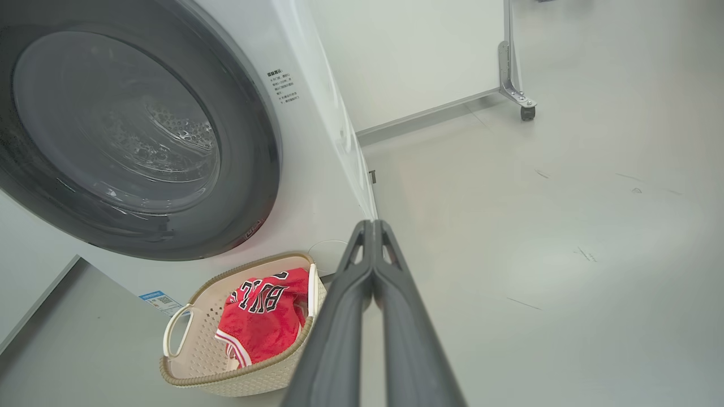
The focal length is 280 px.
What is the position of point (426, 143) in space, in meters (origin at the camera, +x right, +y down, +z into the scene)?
(0.241, -0.211, 0.997)

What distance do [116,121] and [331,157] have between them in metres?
0.351

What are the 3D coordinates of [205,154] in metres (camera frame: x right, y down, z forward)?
(-0.261, -0.082, 0.469)

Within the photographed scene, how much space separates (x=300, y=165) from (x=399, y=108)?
2.235 feet

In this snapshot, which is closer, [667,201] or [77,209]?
[77,209]

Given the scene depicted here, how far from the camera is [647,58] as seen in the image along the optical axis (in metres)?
0.973

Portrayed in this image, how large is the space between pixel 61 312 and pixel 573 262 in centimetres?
151.0

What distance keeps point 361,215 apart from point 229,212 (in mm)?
227

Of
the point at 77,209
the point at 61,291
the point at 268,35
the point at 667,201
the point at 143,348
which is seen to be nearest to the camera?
the point at 268,35

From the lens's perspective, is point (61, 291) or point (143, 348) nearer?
point (143, 348)

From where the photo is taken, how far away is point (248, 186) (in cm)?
42.3

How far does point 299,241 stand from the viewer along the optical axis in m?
0.556

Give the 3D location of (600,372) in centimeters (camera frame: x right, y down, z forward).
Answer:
(34.4, 24.1, 37.7)

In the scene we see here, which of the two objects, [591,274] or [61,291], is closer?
[591,274]

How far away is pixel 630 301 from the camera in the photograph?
17.01 inches

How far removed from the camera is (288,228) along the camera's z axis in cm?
53.3

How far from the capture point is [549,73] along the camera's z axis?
111.1 cm

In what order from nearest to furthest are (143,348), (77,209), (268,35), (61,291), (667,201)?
(268,35) → (77,209) → (667,201) → (143,348) → (61,291)

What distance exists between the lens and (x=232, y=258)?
567 millimetres

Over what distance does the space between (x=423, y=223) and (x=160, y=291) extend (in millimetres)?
634

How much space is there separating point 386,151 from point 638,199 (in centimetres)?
71.4

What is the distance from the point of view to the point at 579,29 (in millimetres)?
1388

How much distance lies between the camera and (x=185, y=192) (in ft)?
1.640
